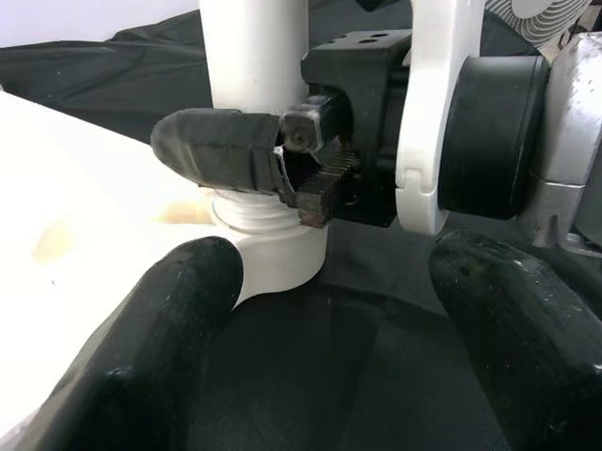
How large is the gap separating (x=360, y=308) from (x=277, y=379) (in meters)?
0.048

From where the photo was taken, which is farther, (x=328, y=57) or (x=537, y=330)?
(x=328, y=57)

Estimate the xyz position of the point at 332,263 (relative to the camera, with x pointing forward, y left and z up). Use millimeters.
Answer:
(190, -14, -20)

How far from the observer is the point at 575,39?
8.9 cm

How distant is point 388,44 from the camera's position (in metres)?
0.099

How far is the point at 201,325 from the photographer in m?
0.070

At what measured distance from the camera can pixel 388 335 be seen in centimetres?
15.6

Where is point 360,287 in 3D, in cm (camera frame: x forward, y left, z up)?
(17.7, -2.6, -3.0)

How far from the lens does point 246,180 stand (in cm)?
11.9

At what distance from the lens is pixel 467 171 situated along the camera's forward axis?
0.316 ft

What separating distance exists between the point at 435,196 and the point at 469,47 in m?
0.040

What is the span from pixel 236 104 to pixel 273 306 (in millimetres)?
89

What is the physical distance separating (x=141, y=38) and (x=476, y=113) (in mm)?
550

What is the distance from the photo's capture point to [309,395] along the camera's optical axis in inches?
5.44

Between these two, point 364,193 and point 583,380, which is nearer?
point 583,380

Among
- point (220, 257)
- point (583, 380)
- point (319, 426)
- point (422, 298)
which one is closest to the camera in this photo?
point (583, 380)

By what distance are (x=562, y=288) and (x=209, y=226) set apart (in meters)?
0.132

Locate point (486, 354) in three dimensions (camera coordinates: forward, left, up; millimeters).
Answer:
(72, -35, -25)

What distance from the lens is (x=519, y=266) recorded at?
0.229 feet

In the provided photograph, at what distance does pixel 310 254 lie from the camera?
0.549 feet

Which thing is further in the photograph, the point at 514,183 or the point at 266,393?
the point at 266,393

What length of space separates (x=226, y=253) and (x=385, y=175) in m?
0.047

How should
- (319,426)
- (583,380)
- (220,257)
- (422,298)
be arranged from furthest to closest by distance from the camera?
(422,298)
(319,426)
(220,257)
(583,380)
